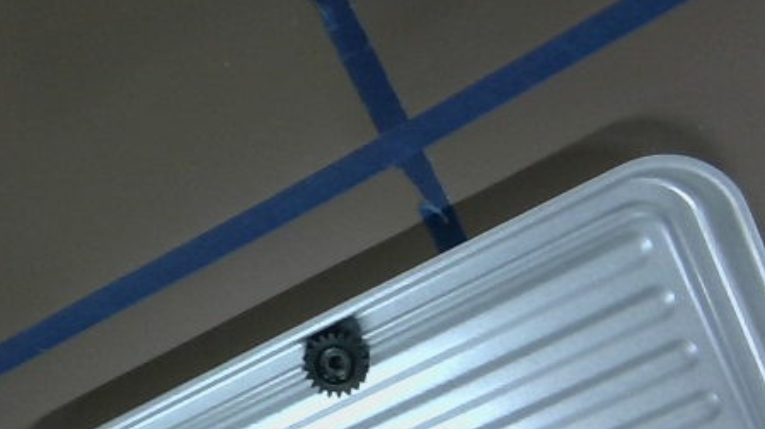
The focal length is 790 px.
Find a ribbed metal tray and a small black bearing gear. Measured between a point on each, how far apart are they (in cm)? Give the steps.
Ribbed metal tray: at (590, 378), depth ~ 25.9 cm
Small black bearing gear: at (336, 353), depth ~ 25.2 cm
Offset in the image plane ~ 8.4 cm
Depth offset = 25.9 - 25.2 = 0.7 cm
Distance = sqrt(offset in the image plane**2 + depth offset**2) = sqrt(8.4**2 + 0.7**2) = 8.4 cm
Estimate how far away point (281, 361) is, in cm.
26.3
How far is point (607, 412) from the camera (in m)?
0.261
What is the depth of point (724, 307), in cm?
25.0
